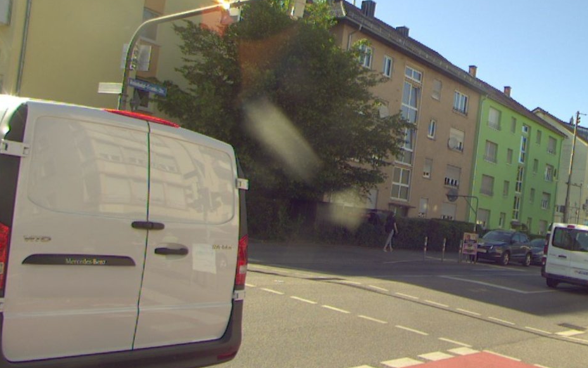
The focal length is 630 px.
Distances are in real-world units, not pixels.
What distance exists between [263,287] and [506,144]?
51.3 m

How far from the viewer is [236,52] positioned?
23.4m

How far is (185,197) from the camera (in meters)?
4.01

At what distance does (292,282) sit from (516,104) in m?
54.0

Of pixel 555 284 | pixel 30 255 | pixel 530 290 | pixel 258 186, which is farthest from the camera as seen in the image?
pixel 555 284

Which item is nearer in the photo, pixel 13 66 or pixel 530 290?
pixel 530 290

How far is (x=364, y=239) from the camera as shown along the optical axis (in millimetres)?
27145

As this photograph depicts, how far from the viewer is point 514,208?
5524 centimetres

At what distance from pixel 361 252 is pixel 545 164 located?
1599 inches

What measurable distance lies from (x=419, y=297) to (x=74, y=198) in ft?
31.4

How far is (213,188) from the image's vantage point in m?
4.19

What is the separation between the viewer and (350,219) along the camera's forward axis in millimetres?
28124

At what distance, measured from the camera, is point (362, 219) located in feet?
93.4

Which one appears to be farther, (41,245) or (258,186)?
(258,186)

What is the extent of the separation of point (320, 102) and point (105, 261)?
63.7 ft

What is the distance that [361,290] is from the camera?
12.2 meters

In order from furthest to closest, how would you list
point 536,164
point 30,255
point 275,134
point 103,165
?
point 536,164
point 275,134
point 103,165
point 30,255

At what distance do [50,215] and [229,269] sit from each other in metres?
1.19

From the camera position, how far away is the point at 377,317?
9215 mm

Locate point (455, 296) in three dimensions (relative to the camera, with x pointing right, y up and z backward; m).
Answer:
(3.52, -2.37, -13.26)

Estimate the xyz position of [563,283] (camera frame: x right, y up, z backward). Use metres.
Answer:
(7.98, -2.84, -17.41)

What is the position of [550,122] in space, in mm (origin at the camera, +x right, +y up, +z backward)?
(30782, 7329, -71707)
